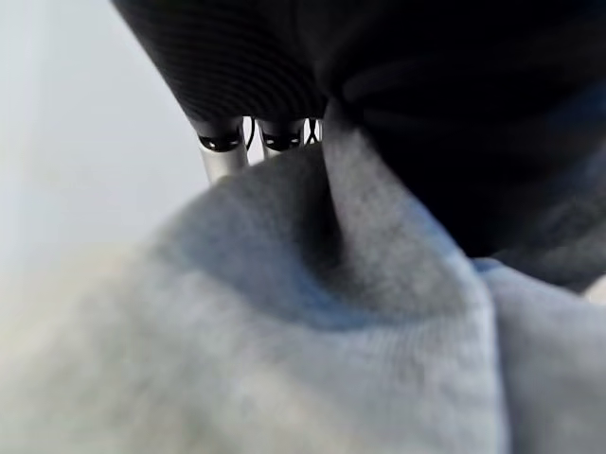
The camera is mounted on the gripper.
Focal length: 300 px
- Pick the farther one: the surface at (412,396) or the surface at (516,227). Tell me briefly.
- That would be the surface at (516,227).
- Pick the farther one: the surface at (168,24) or the surface at (180,217). Tell me briefly.
- That would be the surface at (180,217).
- Estimate how far from the lens the surface at (358,298) is. Use mm. Roughly is fine. Tell me briefly.
- Depth: 74 millimeters.
- How far would I have to move to get from the surface at (412,396) to the surface at (516,227) in a straight line, in mm? Roughly is fine. Tell me briefly.
- I get 57 millimeters.
- Compute the depth of the surface at (227,90) in camera coordinates. Use mm. Roughly is fine. Tell me briefly.
- Maybe 81 millimeters.
- I'd like the distance from the camera to the surface at (418,121). Use mm. Roughly is fine. Tell me briefly.
- Looks like 63 millimeters.
- Please estimate how far the surface at (418,121) lies from the surface at (227,90). Use mm. Roughly is fine. Tell me briefly.
- Roughly 51 millimeters.
